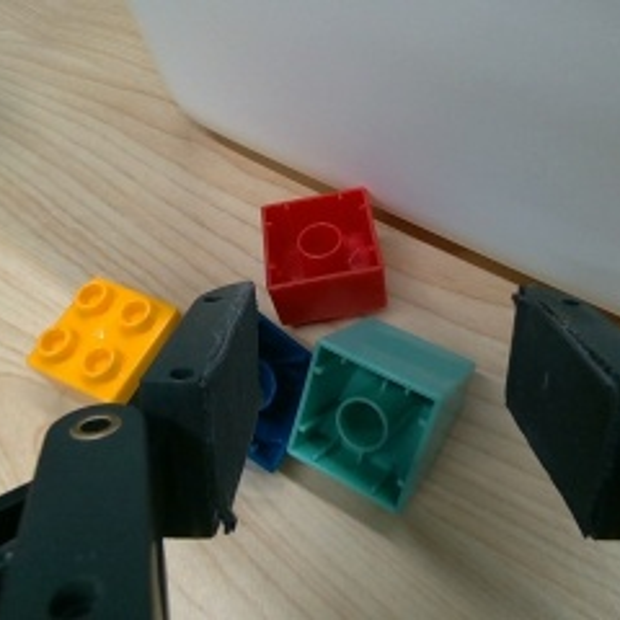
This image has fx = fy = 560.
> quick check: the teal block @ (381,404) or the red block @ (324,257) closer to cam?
the teal block
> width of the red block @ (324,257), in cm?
approx. 3 centimeters
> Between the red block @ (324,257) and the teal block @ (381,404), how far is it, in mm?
approx. 46 millimeters
